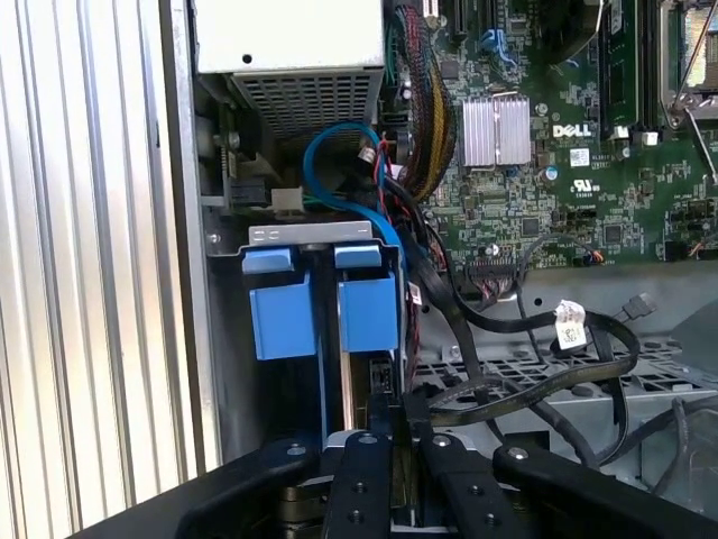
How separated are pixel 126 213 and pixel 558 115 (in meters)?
0.30

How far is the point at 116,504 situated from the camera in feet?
1.05

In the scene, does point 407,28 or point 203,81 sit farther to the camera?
point 407,28

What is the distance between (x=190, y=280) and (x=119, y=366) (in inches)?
8.30

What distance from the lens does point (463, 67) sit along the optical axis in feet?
0.94

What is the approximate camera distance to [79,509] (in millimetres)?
321

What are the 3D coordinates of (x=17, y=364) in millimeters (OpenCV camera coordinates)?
(-243, 63, 311)

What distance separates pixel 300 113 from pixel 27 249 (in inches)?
9.45

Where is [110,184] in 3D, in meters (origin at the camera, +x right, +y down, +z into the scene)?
(-0.173, -0.062, 0.305)

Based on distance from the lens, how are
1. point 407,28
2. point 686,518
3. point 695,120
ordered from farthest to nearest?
point 695,120
point 407,28
point 686,518

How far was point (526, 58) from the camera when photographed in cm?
28.9

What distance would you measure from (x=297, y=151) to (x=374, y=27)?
11.5 centimetres

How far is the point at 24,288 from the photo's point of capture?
30.7cm

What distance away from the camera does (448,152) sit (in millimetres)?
222

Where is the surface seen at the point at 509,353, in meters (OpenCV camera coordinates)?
(0.102, 0.053, 0.301)

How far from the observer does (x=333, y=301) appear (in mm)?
173

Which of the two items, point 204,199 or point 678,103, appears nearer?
point 204,199

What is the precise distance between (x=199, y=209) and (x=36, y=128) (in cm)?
23.8

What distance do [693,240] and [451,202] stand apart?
172mm

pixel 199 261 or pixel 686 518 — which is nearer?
pixel 686 518

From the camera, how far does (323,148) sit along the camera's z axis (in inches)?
9.22

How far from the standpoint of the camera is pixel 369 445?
0.11 m

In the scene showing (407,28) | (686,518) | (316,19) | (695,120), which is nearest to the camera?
(686,518)
